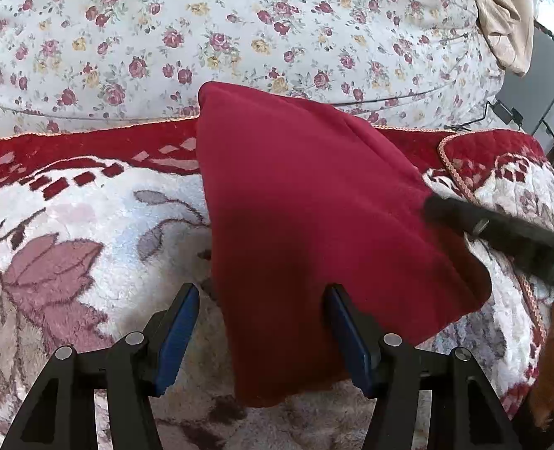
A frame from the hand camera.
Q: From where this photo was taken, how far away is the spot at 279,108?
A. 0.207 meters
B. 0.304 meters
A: A
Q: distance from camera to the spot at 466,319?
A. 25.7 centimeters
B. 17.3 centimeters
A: B
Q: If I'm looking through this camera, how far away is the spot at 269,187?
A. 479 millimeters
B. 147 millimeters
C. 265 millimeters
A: B
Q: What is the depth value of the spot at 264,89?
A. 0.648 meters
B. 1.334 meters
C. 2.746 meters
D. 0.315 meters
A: D
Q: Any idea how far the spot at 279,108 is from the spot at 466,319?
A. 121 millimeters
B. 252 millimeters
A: B
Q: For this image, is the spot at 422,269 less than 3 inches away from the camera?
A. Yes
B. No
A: B
